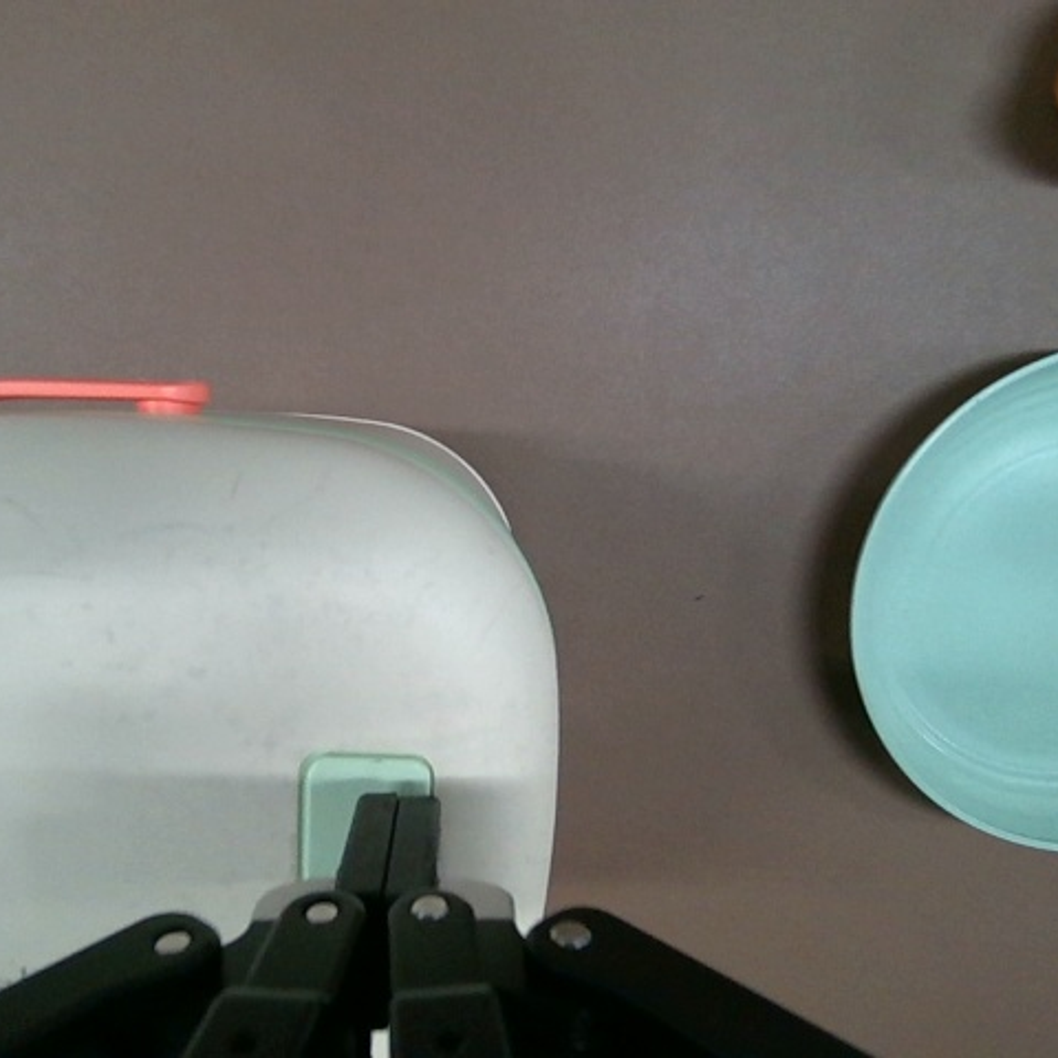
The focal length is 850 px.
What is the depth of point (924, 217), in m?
0.316
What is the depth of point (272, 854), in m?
0.164
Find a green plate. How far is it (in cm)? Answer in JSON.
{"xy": [1006, 574], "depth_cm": 33.0}
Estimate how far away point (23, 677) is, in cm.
15.9
